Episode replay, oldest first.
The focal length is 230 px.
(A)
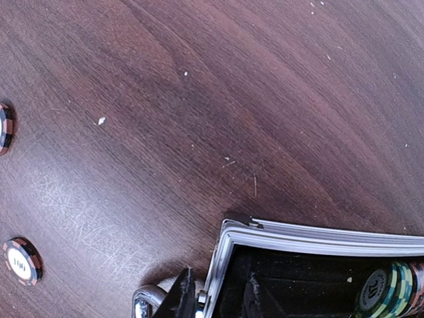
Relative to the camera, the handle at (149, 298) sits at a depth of 10.3cm.
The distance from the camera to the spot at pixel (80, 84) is 11.2cm.
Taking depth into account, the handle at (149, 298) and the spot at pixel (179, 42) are 14.1cm apart.
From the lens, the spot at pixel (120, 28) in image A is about 11.0cm away.
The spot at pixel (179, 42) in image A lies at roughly 11.1cm from the camera.
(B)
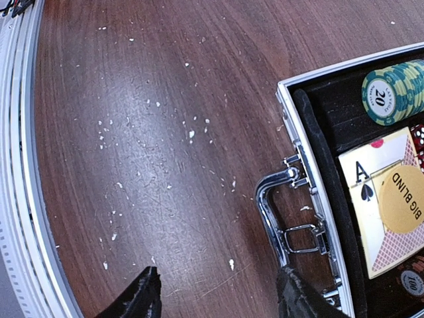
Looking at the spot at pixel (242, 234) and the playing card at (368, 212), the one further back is the spot at pixel (242, 234).
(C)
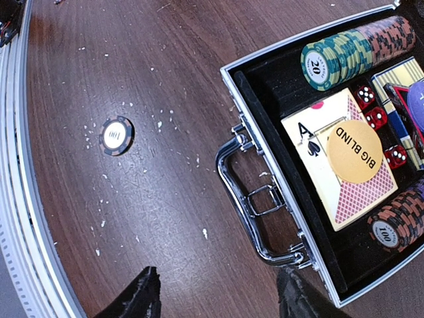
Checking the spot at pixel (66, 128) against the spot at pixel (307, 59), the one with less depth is the spot at pixel (307, 59).
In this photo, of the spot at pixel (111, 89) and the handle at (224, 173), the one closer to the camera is the handle at (224, 173).
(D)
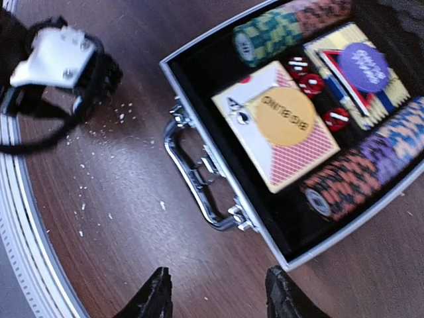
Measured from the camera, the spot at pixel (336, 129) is 17.1cm away.
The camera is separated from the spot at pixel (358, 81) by 14.6cm.
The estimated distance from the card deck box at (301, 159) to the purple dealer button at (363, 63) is 9.8cm.
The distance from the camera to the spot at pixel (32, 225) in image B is 19.9cm.
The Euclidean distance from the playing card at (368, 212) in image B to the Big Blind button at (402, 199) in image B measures 2.7cm.
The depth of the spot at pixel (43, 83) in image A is 11.2cm.
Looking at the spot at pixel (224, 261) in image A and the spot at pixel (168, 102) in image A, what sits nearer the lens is the spot at pixel (224, 261) in image A.
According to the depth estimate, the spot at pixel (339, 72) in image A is 11.2cm from the camera.
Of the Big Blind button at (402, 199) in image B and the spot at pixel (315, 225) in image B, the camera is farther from the spot at pixel (315, 225) in image B.
